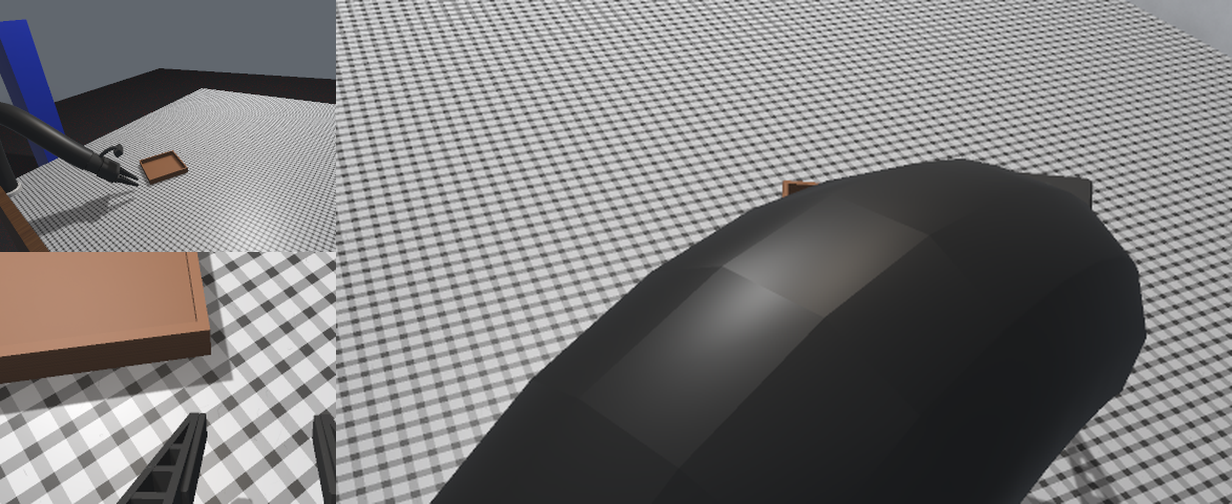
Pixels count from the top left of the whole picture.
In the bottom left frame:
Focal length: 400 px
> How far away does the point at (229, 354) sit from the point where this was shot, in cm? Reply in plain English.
That's 18.1 cm.
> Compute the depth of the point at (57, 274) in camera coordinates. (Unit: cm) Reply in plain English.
It's roughly 20.4 cm from the lens.
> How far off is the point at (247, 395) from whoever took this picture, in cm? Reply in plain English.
The camera is 17.2 cm from the point at (247, 395).
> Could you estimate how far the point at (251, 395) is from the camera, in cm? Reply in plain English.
I'd say 17.2 cm.
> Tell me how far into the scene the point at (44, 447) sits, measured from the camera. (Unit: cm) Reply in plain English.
Its depth is about 17.5 cm.
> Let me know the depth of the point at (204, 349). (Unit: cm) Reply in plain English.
Roughly 17.6 cm.
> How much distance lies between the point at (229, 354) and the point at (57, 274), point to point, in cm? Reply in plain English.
Close to 9.1 cm.
